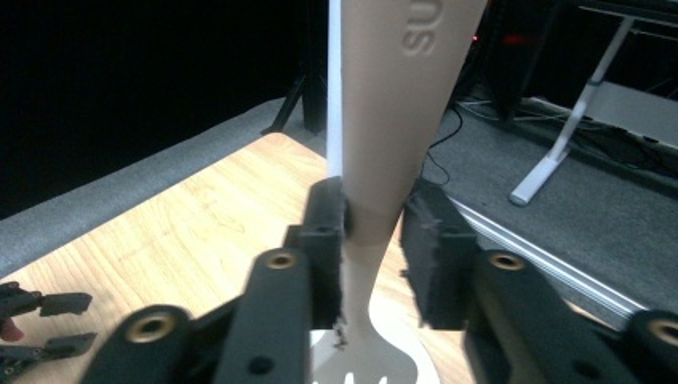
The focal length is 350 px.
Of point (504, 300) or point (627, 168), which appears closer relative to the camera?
point (504, 300)

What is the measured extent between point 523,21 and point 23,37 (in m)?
1.817

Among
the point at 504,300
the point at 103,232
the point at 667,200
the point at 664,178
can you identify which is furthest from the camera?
the point at 664,178

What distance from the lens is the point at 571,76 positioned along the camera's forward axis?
67.93 inches

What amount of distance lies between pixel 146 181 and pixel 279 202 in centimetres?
108.5

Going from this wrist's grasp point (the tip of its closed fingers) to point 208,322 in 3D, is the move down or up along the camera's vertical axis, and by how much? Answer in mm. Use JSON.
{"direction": "down", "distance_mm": 17}

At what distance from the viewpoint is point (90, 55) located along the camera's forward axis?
106.0 centimetres

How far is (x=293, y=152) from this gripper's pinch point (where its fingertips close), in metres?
0.524

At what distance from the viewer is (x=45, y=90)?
3.365ft

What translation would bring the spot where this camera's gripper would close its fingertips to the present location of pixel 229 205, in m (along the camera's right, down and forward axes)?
(-0.174, 0.015, 0.416)

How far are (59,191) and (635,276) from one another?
6.459 ft

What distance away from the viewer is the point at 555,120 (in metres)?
1.812

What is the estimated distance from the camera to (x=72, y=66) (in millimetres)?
1043

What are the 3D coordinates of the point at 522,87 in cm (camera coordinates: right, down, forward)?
(81.7, -46.4, 153.7)

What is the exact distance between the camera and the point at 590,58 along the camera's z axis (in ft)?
5.338

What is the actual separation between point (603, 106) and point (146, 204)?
5.199 feet

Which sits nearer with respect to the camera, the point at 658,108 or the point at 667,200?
the point at 658,108

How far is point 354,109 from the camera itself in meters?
0.072

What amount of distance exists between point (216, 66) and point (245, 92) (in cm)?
18.6

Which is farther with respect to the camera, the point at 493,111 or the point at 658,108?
the point at 493,111

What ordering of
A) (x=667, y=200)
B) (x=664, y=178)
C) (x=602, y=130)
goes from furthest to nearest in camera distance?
(x=602, y=130)
(x=664, y=178)
(x=667, y=200)

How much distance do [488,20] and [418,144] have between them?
7.313ft

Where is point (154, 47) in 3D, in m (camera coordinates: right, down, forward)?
(-0.628, -0.493, 1.178)

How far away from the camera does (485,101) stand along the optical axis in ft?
6.407

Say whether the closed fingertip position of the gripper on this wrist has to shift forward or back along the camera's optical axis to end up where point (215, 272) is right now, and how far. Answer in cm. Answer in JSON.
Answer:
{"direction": "forward", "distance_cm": 33.1}

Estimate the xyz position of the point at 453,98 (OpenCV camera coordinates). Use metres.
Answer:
(0.660, -0.535, 1.992)

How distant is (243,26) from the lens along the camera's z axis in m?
1.372
